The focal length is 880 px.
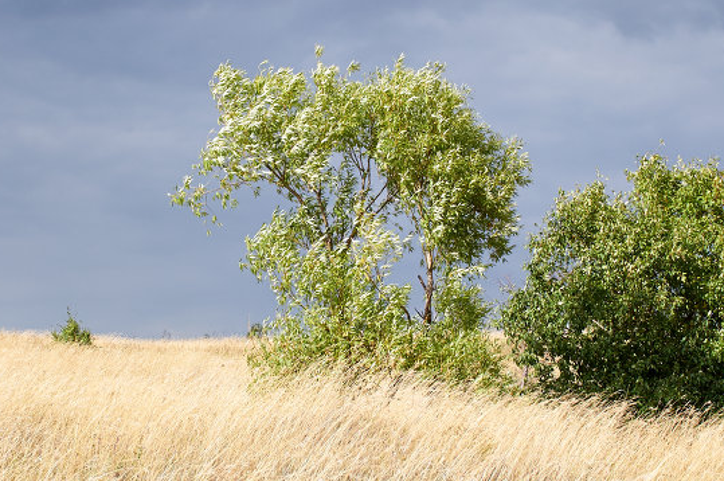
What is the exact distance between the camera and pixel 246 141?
60.0 feet

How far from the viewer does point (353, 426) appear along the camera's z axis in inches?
474

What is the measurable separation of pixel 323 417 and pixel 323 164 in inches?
276

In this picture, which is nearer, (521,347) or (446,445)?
(446,445)

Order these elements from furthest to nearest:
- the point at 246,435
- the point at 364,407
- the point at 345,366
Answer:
the point at 345,366 > the point at 364,407 > the point at 246,435

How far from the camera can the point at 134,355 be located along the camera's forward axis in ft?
98.6

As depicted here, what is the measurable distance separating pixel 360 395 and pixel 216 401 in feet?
7.26

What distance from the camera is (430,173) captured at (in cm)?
1755

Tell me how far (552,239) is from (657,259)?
2060 millimetres

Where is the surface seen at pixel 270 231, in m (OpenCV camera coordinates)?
(-1.90, -0.18, 17.95)

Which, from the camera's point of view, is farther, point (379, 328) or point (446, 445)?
point (379, 328)

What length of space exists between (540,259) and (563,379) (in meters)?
2.49

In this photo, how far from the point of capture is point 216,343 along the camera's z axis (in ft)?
145

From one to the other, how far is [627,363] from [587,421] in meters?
4.79

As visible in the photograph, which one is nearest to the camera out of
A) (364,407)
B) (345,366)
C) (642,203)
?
(364,407)

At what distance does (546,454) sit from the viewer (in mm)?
11727

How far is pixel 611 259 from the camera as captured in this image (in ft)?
60.3

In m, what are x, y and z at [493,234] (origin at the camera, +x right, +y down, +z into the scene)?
(2.65, -0.13, 18.66)

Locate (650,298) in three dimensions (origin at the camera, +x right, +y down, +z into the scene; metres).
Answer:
(5.55, 1.12, 18.04)

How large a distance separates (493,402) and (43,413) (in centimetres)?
834

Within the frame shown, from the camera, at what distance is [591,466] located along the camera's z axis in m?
11.6

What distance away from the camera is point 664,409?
17.7 m
